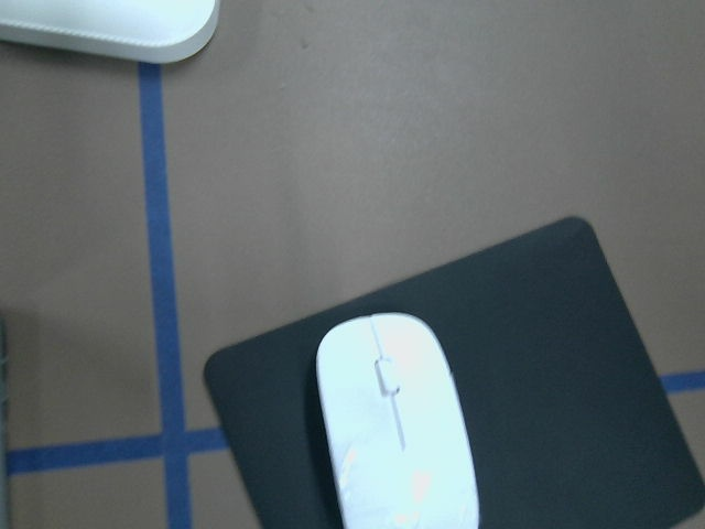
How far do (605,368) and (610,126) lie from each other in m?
0.132

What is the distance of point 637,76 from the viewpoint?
290 millimetres

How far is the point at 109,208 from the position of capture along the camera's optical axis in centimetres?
22.7

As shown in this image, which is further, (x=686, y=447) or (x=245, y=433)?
(x=686, y=447)

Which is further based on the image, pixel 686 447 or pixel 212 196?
pixel 686 447

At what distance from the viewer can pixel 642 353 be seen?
26.3cm

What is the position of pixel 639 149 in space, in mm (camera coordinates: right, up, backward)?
(159, 65, -282)

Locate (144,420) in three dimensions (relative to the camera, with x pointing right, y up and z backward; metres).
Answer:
(-0.088, -0.065, -0.217)

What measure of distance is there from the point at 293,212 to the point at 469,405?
12.4 centimetres

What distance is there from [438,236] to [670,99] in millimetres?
165

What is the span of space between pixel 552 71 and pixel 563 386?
0.169 meters

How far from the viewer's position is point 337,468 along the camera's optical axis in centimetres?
20.8

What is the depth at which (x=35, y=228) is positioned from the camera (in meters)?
0.221

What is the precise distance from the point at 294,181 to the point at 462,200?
8.5 cm

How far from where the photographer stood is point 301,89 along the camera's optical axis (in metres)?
0.252

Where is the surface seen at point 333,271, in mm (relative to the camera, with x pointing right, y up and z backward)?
(-9, -2, -241)

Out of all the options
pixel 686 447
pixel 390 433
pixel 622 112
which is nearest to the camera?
pixel 390 433

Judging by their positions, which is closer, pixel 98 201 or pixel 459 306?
pixel 98 201

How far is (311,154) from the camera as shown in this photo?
24.8 centimetres

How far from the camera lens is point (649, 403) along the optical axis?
0.260 metres

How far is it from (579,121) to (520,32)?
5.9cm

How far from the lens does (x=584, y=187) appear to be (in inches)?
10.73

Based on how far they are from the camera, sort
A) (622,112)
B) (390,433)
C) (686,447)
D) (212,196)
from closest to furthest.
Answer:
1. (390,433)
2. (212,196)
3. (686,447)
4. (622,112)
